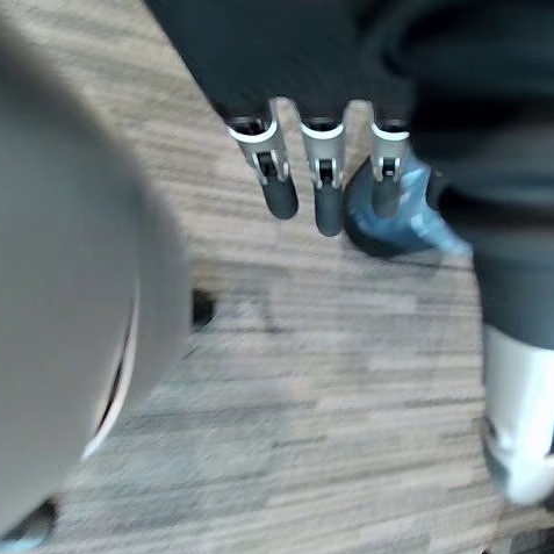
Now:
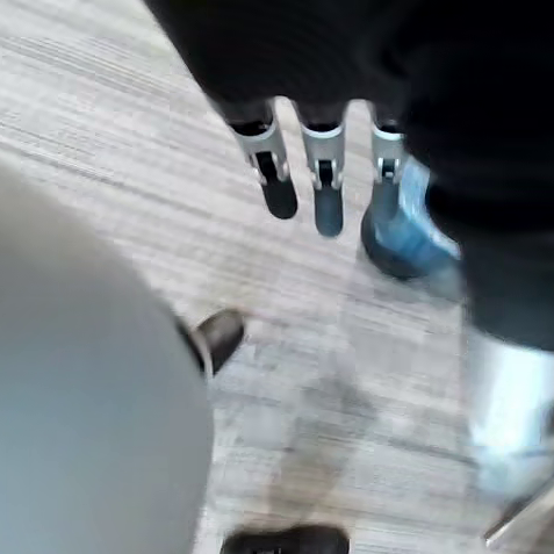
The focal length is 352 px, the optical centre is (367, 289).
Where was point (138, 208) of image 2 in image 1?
hidden
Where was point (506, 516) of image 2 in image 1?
hidden
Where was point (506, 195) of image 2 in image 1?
on the gripper
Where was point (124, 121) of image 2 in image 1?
hidden
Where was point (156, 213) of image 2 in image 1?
hidden
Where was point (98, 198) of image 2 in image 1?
hidden
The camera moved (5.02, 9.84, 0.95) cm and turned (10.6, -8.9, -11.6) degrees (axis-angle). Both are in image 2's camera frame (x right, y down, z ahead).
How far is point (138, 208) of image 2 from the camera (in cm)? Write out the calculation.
In image 1: hidden, so can't triangulate
Depth ≈ 53.3 cm
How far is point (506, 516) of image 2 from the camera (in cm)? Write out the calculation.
In image 1: hidden, so can't triangulate
Depth ≈ 64.7 cm
